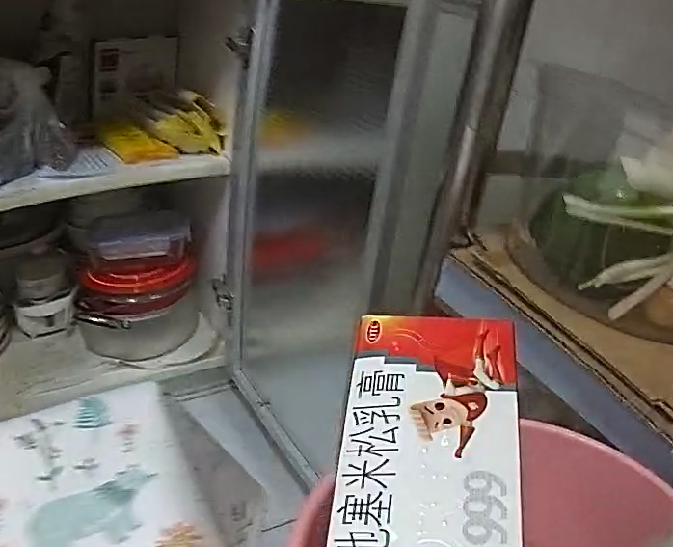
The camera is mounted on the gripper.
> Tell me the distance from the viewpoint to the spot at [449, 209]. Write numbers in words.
forty-seven centimetres
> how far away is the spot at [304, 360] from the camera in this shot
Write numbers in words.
seventy-seven centimetres
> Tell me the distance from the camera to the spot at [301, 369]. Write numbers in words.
seventy-eight centimetres
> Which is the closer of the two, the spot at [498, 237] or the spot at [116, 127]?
the spot at [498, 237]
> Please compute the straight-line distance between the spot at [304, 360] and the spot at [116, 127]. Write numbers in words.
fifty-seven centimetres
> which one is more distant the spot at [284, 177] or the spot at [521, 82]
the spot at [284, 177]
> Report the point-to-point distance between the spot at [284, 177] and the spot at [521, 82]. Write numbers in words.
thirty-nine centimetres
